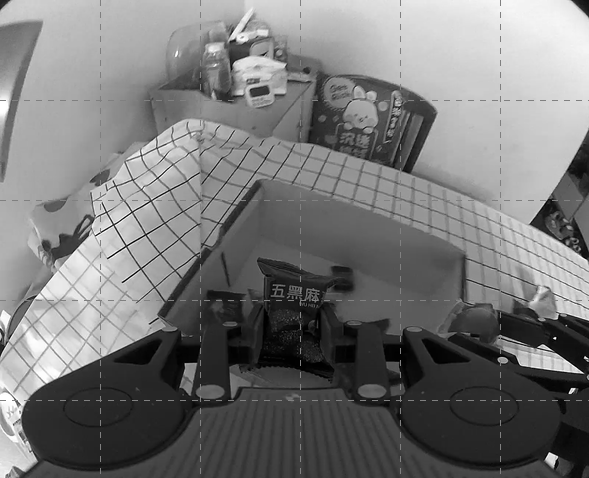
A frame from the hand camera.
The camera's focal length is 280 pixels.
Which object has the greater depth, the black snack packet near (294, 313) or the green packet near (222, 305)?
the green packet
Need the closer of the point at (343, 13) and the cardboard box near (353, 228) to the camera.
the cardboard box near (353, 228)
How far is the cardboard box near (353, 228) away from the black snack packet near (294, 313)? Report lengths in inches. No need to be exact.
8 inches
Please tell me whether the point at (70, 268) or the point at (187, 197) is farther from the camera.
the point at (187, 197)
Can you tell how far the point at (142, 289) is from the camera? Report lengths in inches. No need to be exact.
13 inches
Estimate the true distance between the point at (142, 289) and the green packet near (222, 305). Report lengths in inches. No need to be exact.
6 inches
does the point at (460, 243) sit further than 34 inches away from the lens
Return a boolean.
false
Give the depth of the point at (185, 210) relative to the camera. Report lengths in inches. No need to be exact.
17 inches
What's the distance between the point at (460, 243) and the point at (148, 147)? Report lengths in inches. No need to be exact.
24 inches
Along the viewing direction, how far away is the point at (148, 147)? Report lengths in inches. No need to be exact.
18 inches
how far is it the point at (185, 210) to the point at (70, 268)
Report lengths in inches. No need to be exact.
8 inches
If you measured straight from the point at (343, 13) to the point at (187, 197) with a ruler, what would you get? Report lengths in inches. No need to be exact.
35 inches
